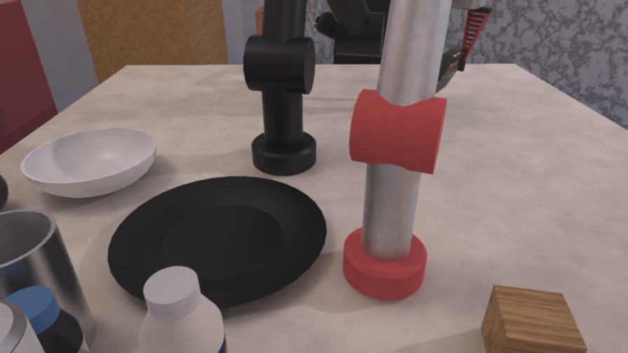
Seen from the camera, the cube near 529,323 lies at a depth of 12 inches.
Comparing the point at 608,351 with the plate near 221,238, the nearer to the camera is the point at 608,351.
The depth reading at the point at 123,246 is 17 inches.
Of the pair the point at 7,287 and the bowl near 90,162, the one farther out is the bowl near 90,162.
